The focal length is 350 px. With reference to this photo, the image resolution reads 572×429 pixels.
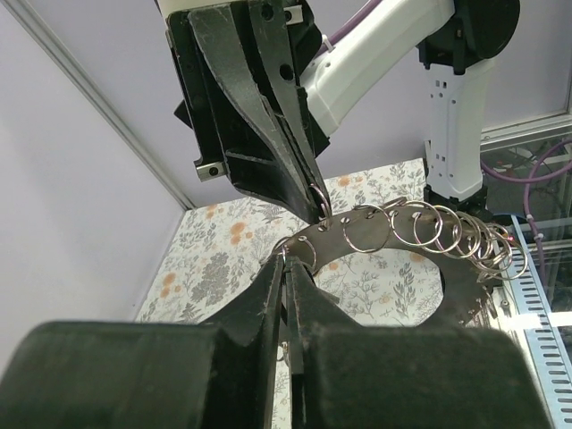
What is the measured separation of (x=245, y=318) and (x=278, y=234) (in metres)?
0.754

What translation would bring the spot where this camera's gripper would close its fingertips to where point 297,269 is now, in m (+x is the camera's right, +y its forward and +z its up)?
(0.007, -0.025, 0.001)

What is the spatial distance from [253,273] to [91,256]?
383mm

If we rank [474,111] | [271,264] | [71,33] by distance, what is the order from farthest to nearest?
1. [71,33]
2. [474,111]
3. [271,264]

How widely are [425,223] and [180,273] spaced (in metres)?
0.821

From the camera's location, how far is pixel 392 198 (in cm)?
78.6

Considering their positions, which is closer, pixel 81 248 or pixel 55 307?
pixel 55 307

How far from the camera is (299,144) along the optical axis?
168 mm

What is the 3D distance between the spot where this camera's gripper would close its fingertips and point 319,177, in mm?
45

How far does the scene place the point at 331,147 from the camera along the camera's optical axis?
0.900 m

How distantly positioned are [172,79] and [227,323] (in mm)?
866

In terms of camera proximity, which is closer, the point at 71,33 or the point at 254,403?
the point at 254,403

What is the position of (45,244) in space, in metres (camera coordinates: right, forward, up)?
(-0.505, 0.714, -0.052)

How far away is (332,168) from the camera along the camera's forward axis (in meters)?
0.945

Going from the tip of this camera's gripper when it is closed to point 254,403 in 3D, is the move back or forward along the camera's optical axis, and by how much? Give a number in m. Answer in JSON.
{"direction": "back", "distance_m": 0.089}

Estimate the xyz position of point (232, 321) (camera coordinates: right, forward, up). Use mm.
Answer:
(-13, 79, -23)

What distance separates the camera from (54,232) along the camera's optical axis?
2.411 feet

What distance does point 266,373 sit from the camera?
0.209 feet

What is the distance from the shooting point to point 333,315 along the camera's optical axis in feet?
0.275

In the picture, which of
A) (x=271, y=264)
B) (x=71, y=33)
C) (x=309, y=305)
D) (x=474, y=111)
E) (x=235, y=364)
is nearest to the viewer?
(x=235, y=364)

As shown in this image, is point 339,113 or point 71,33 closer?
point 339,113

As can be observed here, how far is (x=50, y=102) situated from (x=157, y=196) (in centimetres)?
35.4

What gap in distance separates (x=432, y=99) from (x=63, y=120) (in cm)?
79.4

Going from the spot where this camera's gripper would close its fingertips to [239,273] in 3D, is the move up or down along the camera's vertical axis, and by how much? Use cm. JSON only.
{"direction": "down", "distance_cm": 10.6}

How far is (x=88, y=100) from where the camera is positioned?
0.866 metres

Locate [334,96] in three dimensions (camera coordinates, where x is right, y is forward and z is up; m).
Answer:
(0.043, 0.319, 0.113)

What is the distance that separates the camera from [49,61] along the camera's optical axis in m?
0.788
